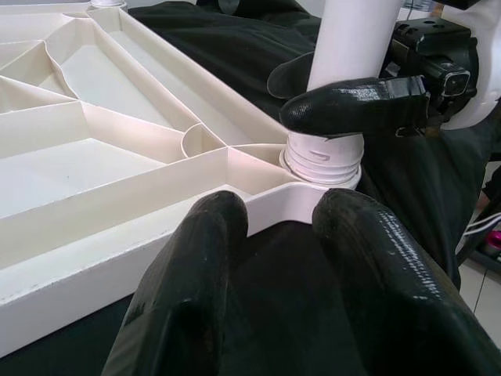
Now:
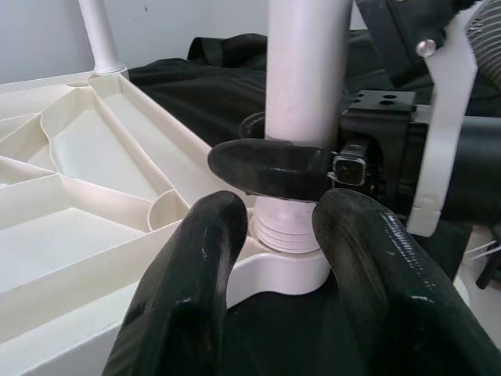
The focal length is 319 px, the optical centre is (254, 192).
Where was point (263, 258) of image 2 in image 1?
[294, 187]
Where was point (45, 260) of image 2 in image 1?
[72, 184]
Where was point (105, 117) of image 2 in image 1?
[110, 52]
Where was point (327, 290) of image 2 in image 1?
hidden
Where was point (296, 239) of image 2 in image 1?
[328, 169]
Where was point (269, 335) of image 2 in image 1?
[297, 257]
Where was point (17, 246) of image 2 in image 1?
[40, 170]
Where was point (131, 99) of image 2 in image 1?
[133, 37]
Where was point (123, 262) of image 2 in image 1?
[158, 184]
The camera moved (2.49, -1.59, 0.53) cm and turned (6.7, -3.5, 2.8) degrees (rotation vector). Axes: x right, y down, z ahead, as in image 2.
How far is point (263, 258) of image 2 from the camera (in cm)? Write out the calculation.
Match in image 1: (294, 187)
Lens distortion: small
Without the rotation = (294, 187) rotated by (-6.7, 3.5, -2.8) degrees = (315, 222)
Shift in x = 315 - 263 = 52 px
Pixels from centre = 315 - 254 = 61 px
Depth = (focal length * move right - pixels from centre * move ahead) / shift = (319 * 2.49 - 61 * 0.53) / 52 = (794.31 - 32.33) / 52 = 761.98 / 52 = 14.7 cm
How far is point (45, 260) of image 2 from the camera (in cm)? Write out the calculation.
Match in image 1: (72, 184)
Lens distortion: small
Without the rotation = (72, 184) rotated by (-6.7, 3.5, -2.8) degrees = (97, 229)
Shift in x = 97 - 45 = 52 px
Pixels from centre = 97 - 254 = -157 px
Depth = (focal length * move right - pixels from centre * move ahead) / shift = (319 * 2.49 - (-157) * 0.53) / 52 = (794.31 - (-83.21)) / 52 = 877.52 / 52 = 16.9 cm
